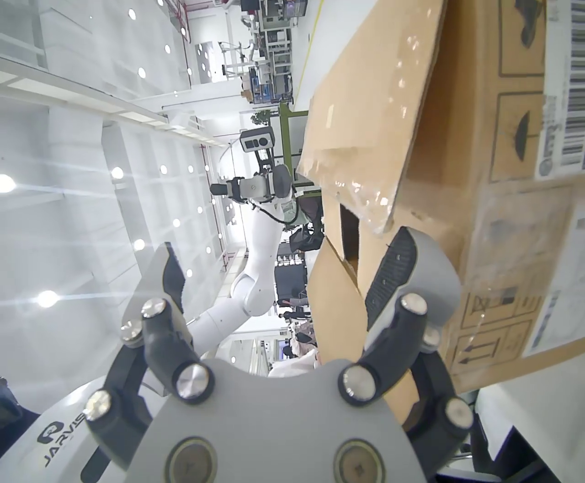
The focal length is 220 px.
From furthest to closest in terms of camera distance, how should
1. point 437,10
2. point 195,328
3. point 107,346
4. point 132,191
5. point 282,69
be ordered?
point 282,69
point 132,191
point 107,346
point 195,328
point 437,10

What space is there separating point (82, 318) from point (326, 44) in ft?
18.496

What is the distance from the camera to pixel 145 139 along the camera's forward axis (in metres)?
4.870

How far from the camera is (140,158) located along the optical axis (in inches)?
186.42

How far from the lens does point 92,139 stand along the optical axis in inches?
150.94

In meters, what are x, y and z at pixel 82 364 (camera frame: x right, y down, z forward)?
(-3.363, 2.197, 3.409)

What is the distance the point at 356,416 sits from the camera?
0.162 feet

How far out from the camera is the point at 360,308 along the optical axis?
0.244 m

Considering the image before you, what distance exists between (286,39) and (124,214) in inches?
206.62

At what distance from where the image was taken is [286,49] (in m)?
4.923

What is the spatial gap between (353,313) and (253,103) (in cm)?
665.7

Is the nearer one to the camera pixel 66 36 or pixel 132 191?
pixel 66 36

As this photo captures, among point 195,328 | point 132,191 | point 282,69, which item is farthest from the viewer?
point 282,69

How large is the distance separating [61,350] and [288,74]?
7116mm

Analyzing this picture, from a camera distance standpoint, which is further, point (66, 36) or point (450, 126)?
point (66, 36)

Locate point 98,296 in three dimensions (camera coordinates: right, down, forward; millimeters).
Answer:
(-3327, 1134, 3794)

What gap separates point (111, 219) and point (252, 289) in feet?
15.860

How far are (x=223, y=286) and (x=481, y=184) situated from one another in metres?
7.219

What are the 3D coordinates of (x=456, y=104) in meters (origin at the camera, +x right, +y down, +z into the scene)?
(0.068, -0.051, 0.080)

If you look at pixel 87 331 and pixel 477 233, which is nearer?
pixel 477 233

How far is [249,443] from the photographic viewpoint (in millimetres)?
46

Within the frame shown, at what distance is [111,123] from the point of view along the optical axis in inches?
162.58

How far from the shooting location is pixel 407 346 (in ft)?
0.201
